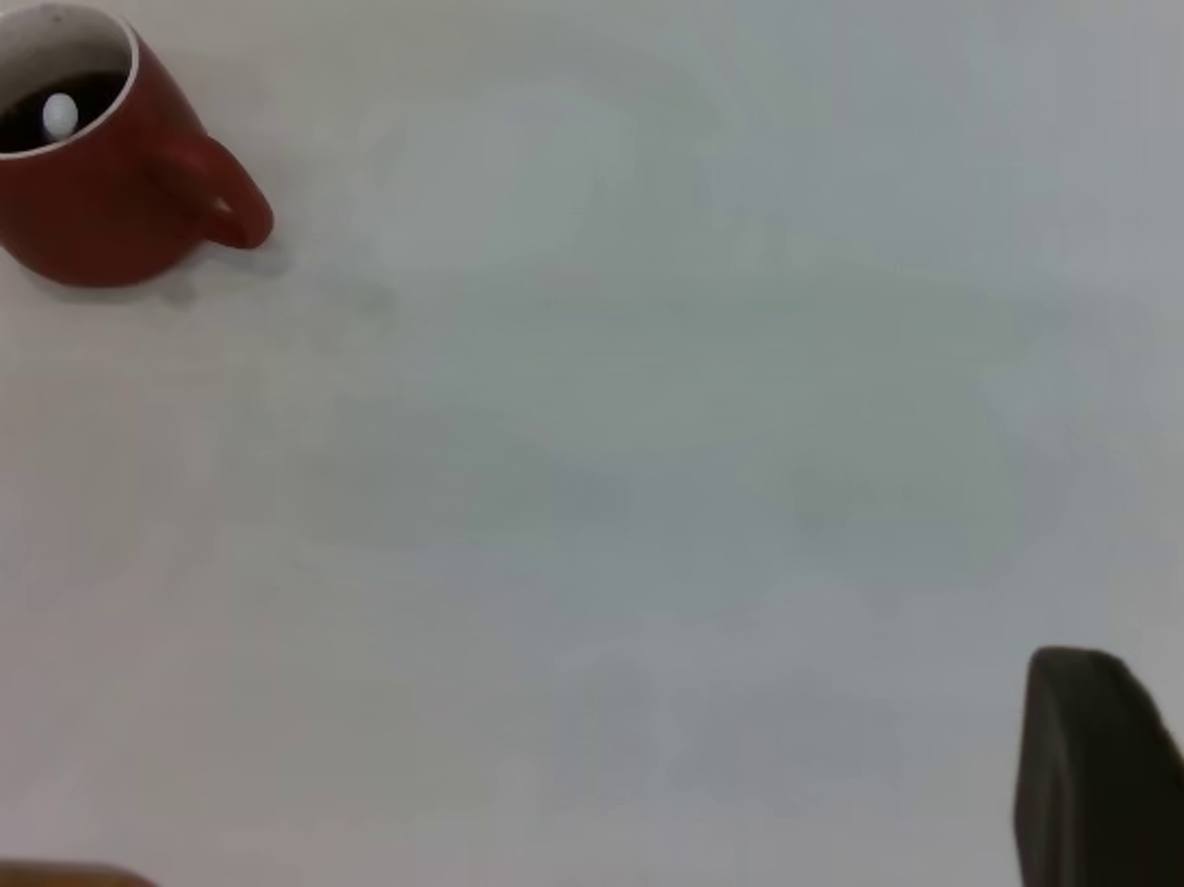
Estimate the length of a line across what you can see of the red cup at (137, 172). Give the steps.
Physical span ≈ 10.5 cm
Opposite edges: (137, 33), (137, 282)
Apparent span = 282 − 33 = 249 px
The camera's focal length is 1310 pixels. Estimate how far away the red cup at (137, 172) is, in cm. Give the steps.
Depth = focal length × physical span ÷ apparent span = 1310 × 10.5 ÷ 249 = 55.2 cm
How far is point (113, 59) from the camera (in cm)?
53.1
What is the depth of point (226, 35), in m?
0.618
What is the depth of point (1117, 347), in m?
0.548
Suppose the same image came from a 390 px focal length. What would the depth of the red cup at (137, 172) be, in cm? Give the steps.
Depth = focal length × physical span ÷ apparent span = 390 × 10.5 ÷ 249 = 16.4 cm
